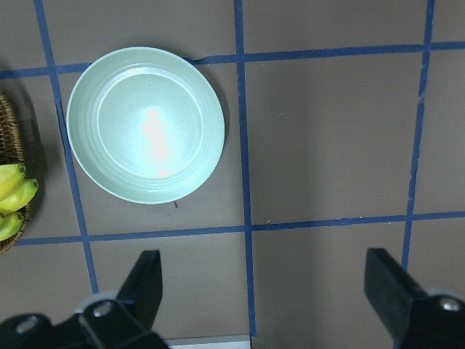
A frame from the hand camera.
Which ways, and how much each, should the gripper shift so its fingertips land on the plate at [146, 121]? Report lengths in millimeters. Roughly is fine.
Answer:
left by 138 mm / up by 46 mm / forward by 296 mm
